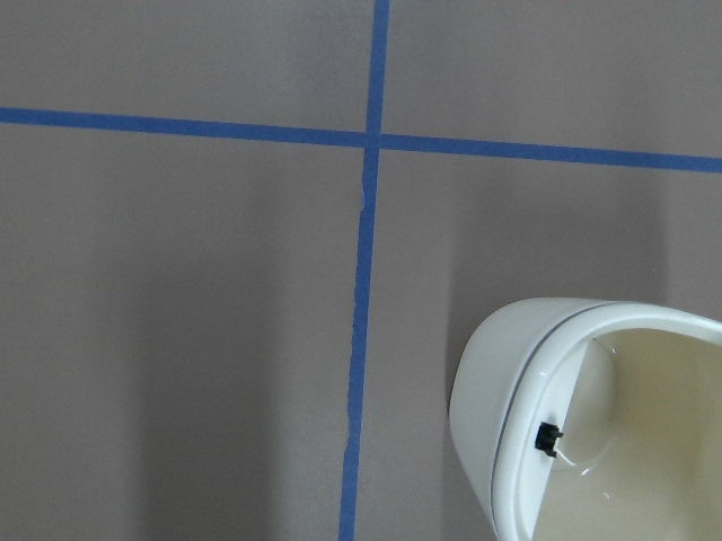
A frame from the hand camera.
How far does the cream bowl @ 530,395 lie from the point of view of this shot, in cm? 20.9 centimetres
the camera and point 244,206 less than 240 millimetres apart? No
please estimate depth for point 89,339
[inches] 13.4 inches
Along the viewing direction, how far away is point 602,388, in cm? 34.5 centimetres
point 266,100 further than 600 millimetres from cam No
